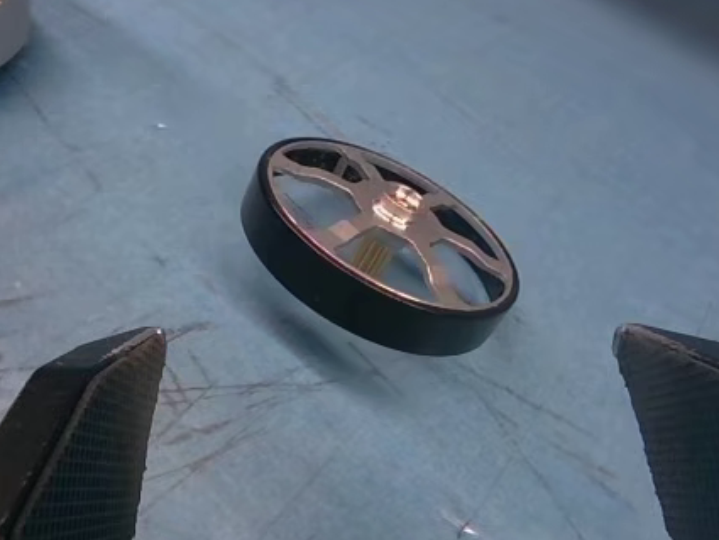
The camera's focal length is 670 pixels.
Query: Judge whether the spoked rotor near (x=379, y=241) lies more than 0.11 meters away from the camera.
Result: Yes.
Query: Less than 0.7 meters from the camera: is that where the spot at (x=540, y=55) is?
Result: Yes.
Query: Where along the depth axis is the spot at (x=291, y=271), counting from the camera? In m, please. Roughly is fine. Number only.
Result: 0.17
